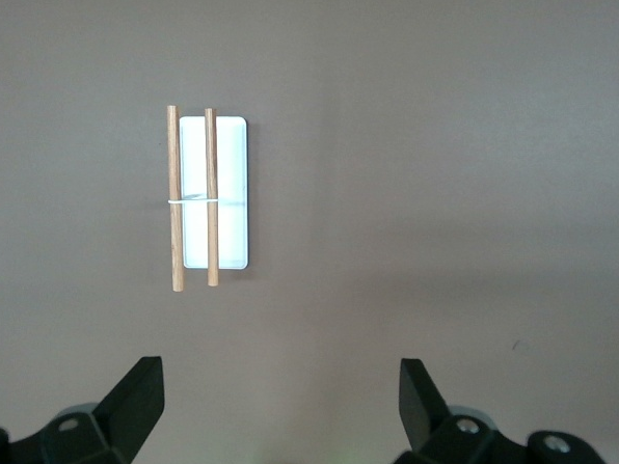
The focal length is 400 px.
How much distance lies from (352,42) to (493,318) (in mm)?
498

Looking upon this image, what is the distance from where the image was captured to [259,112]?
24.79 inches

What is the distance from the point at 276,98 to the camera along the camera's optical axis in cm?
62.6

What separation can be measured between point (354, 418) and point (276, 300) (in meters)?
0.248

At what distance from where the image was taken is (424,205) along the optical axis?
2.111 feet

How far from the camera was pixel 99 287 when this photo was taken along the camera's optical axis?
67.1 centimetres

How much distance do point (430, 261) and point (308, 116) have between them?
0.302 m

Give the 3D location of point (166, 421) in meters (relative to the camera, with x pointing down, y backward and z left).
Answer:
(0.333, -0.700, 0.251)

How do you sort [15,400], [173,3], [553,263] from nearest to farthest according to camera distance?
[173,3] → [553,263] → [15,400]

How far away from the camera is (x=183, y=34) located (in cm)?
61.7

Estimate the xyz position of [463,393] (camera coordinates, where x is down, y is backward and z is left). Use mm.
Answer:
(276, -683, -262)

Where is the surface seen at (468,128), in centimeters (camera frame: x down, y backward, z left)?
(-16.2, -62.7, -24.9)

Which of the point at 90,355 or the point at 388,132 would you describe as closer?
the point at 388,132

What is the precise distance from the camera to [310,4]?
0.608 meters

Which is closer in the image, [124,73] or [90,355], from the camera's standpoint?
[124,73]

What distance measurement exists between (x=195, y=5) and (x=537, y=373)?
81.2 cm

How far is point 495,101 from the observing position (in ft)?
2.037

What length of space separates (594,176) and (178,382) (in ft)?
2.502

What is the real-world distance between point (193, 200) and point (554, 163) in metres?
0.559

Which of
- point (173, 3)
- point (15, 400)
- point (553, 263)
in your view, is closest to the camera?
point (173, 3)

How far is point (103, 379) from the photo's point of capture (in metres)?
0.693

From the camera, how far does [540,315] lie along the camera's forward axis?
26.10 inches

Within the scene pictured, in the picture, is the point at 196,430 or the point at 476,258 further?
the point at 196,430
